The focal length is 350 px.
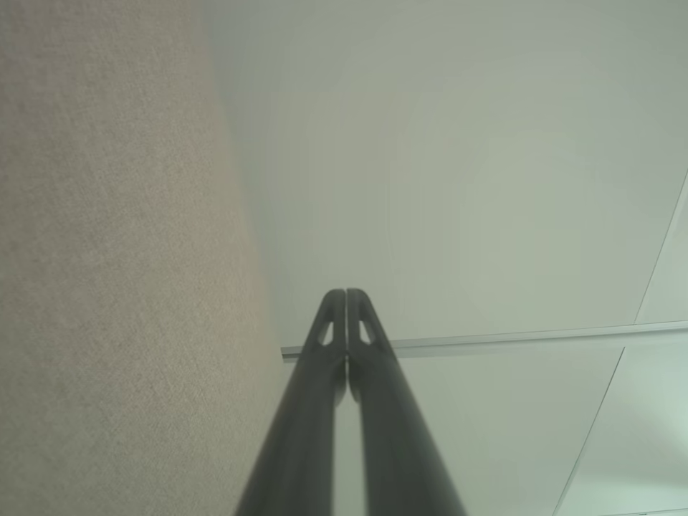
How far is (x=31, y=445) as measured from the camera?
0.474 ft

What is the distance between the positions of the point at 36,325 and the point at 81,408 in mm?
50

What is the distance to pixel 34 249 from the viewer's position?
0.501 feet

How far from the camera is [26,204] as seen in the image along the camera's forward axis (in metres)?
0.15

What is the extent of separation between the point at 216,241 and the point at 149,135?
0.12 meters

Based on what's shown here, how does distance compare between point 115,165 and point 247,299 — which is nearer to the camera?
point 115,165

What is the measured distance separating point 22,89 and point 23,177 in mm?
39

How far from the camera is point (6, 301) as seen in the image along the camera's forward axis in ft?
0.46

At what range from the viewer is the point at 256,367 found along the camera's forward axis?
0.42 m

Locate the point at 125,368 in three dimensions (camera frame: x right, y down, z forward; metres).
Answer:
(-0.127, 0.064, 0.201)

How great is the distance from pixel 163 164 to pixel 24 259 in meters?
0.13

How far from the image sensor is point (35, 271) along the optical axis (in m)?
0.15

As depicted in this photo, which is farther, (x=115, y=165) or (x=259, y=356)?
(x=259, y=356)

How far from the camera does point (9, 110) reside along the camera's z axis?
146mm

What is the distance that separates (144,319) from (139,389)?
0.04 m

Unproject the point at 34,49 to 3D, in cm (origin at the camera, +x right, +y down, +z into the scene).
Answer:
(-14.3, -9.7, 16.0)

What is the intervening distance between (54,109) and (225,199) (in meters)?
0.21

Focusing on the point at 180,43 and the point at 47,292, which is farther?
the point at 180,43

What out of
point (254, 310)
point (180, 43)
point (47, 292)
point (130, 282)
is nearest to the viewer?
point (47, 292)

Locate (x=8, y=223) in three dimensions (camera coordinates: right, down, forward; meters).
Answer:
(-0.138, -0.015, 0.143)

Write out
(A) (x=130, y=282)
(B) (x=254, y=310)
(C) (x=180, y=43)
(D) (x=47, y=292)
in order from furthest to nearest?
1. (B) (x=254, y=310)
2. (C) (x=180, y=43)
3. (A) (x=130, y=282)
4. (D) (x=47, y=292)

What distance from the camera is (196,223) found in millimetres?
302

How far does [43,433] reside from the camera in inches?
5.91
